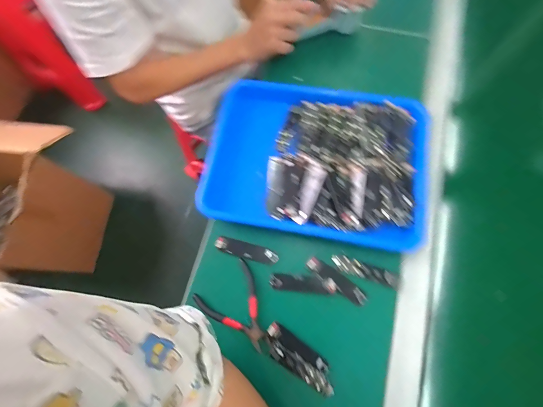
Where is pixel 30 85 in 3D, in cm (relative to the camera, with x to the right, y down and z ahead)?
(-111.9, -55.2, 127.6)

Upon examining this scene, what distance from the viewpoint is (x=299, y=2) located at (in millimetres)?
458

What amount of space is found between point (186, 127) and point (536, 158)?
0.768m

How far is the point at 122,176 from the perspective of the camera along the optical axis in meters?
1.473

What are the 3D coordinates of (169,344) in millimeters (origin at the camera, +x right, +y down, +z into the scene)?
(-84, 117, 227)

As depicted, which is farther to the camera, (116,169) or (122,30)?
(116,169)

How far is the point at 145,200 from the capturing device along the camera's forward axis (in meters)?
1.506

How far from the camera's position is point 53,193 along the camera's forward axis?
3.150 feet

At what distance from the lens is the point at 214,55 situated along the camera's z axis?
49.6cm

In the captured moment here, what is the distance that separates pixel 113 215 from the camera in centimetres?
147.3

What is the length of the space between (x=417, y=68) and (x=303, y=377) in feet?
1.878

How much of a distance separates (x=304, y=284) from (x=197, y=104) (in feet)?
1.678

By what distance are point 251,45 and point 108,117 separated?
4.013 feet

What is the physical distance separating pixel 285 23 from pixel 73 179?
0.926 m

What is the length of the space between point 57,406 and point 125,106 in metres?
1.535

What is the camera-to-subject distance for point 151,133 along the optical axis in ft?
4.754

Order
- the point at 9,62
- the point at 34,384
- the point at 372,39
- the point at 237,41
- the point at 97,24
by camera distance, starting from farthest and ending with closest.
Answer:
the point at 9,62
the point at 372,39
the point at 237,41
the point at 97,24
the point at 34,384

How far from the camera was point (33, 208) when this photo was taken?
3.068ft

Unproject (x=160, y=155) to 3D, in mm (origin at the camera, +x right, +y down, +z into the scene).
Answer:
(-599, -260, 1484)

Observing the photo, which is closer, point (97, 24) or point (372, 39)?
point (97, 24)

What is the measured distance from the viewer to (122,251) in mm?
1470

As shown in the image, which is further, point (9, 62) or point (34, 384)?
point (9, 62)

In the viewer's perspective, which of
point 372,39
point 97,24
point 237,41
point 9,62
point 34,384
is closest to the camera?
point 34,384
